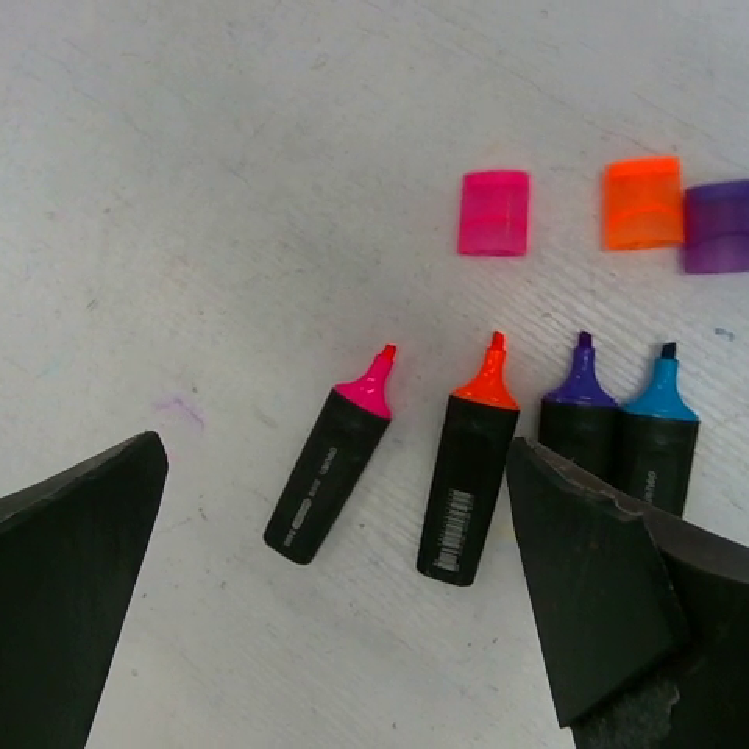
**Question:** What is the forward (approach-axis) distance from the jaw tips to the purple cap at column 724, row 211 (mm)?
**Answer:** 98 millimetres

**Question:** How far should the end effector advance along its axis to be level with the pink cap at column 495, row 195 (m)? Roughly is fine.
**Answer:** 0.12 metres

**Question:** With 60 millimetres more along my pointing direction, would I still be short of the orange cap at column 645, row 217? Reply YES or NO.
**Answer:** YES

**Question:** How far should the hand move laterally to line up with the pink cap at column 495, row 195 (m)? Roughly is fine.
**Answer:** right by 0.06 metres

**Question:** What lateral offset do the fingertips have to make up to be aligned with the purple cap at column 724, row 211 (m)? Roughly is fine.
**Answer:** right by 0.13 metres

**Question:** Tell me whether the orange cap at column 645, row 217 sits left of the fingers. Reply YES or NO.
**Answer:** NO

